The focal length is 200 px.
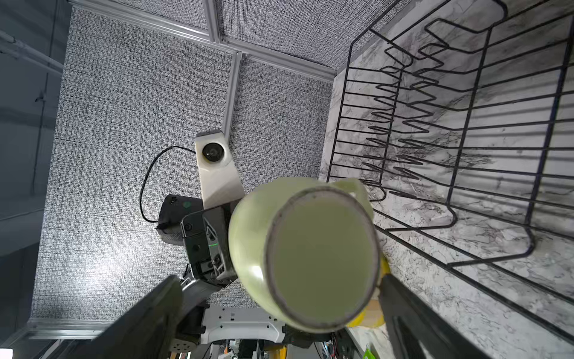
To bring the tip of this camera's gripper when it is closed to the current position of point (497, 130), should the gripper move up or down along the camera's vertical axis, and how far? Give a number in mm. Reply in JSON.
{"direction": "up", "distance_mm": 101}

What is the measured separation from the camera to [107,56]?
2.293 ft

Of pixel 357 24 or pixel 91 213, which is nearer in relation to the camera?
pixel 357 24

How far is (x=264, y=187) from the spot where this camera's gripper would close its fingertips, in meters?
0.045

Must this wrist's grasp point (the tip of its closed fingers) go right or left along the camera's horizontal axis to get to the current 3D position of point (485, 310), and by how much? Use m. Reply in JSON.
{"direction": "right", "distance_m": 0.254}

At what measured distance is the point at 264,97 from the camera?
818 mm

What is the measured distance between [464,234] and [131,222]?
0.917 m

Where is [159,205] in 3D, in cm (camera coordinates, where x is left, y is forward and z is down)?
(44.3, 75.1, 11.7)

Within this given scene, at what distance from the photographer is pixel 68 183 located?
687 millimetres

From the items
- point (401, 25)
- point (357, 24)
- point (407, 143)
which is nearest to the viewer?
point (407, 143)

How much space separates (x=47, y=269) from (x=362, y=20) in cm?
125.6

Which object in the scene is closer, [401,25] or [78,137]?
[401,25]

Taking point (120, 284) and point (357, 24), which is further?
point (120, 284)

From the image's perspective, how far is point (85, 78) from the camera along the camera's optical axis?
687 mm

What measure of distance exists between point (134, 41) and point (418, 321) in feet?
3.227

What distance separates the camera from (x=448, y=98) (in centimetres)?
32.8

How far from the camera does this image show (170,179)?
756mm

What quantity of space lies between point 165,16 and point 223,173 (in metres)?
0.781

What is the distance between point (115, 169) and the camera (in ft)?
2.347

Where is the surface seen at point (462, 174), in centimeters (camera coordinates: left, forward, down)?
(-26.9, 29.2, 0.3)

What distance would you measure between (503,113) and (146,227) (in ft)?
3.120

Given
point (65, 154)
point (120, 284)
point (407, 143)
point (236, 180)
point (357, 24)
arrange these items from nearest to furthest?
point (236, 180) → point (407, 143) → point (357, 24) → point (65, 154) → point (120, 284)

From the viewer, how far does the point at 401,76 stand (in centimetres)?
44.1

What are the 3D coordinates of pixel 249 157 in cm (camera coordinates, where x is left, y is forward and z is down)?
(11.9, 81.3, -5.5)

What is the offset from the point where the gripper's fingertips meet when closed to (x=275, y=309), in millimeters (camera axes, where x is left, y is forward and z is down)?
(0, -23, -5)

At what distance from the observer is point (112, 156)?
0.712 metres

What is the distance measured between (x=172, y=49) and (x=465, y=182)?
912mm
